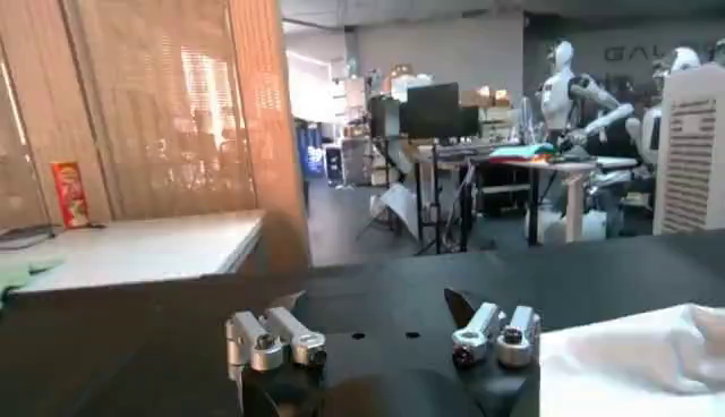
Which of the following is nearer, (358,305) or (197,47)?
(358,305)

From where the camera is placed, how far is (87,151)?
125.9 cm

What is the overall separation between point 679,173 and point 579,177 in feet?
1.24

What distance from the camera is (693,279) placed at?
50.0cm

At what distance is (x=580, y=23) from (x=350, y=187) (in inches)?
197.69

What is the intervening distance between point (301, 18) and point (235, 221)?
608.7 centimetres

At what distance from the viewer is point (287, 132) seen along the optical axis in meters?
1.03

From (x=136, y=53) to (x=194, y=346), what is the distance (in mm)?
1159

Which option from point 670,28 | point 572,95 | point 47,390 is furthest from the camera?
point 670,28

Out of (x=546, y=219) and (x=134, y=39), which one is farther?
(x=546, y=219)

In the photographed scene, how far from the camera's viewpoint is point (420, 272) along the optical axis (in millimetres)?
605

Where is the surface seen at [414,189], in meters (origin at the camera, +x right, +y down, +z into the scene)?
(0.605, -0.211, 4.168)

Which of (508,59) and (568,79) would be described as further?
(508,59)

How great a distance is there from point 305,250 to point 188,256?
0.39 meters

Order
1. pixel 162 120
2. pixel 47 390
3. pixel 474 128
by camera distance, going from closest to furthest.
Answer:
pixel 47 390, pixel 162 120, pixel 474 128

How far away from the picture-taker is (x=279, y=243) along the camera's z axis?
46.93 inches

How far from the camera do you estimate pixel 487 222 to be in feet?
12.38

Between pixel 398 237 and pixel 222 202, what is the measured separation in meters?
2.39

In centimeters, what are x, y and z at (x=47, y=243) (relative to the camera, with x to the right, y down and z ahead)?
(-83.8, 9.2, 99.4)

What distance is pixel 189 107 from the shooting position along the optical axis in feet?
4.17

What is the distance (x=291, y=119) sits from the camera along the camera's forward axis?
3.347ft

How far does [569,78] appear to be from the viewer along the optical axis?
2762 millimetres

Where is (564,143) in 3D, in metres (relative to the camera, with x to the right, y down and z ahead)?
(1.463, -0.467, 2.654)
